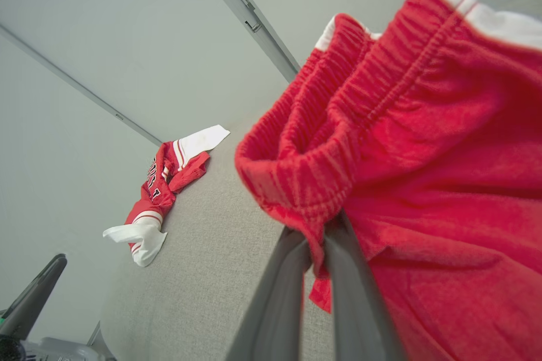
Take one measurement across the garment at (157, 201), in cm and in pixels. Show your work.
True span ≈ 25.8 cm
Endpoints: (129, 244), (206, 128)
Span in the image = √((206 − 129)² + (244 − 128)²) = 139 px
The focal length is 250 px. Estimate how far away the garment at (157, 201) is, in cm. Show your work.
Distance from the camera = focal length × true span / span in the image = 250 × 25.8 / 139 = 46.4 cm
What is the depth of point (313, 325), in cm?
17.7
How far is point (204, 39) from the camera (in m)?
0.711
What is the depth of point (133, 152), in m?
1.285
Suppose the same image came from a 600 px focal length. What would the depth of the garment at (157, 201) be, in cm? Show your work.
Distance from the camera = focal length × true span / span in the image = 600 × 25.8 / 139 = 111.4 cm
